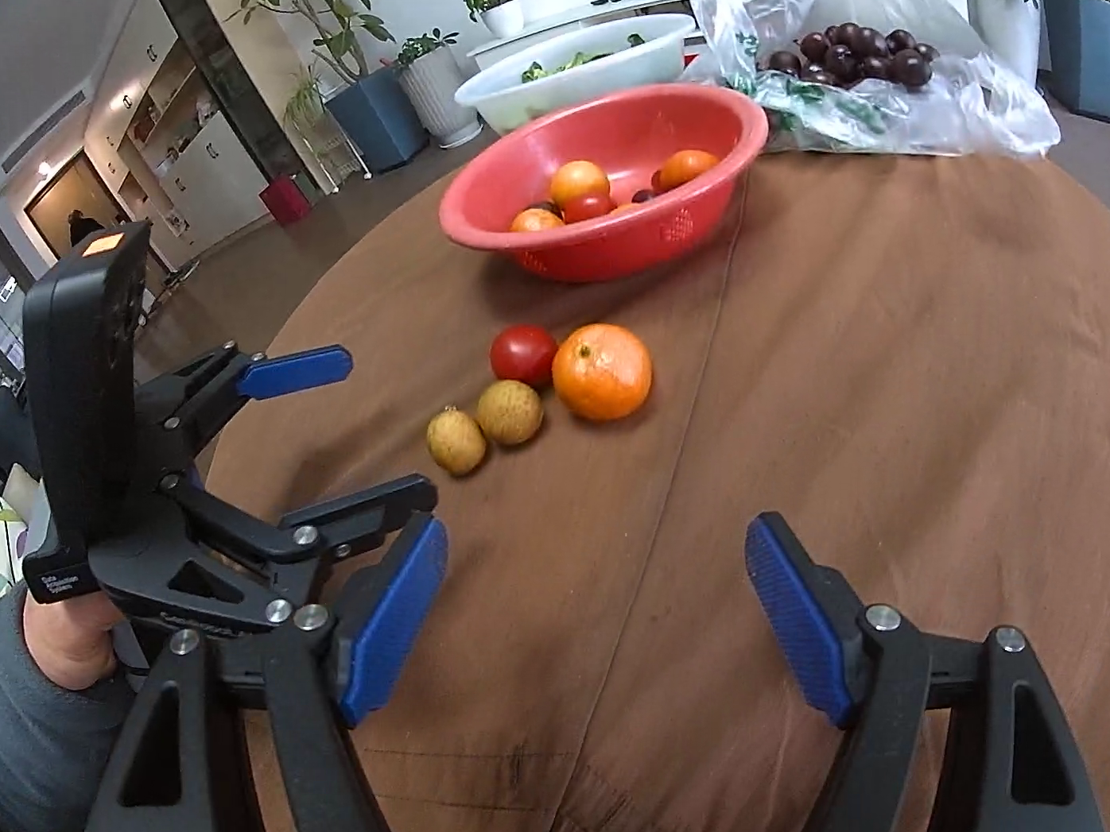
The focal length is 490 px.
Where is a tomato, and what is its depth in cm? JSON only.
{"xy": [586, 204], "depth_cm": 27.1}
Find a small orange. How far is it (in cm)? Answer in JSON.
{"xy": [603, 361], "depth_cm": 18.4}
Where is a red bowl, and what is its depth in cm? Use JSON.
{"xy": [634, 129], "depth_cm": 31.4}
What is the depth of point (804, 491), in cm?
15.5
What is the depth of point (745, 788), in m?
0.102
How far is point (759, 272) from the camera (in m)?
0.229
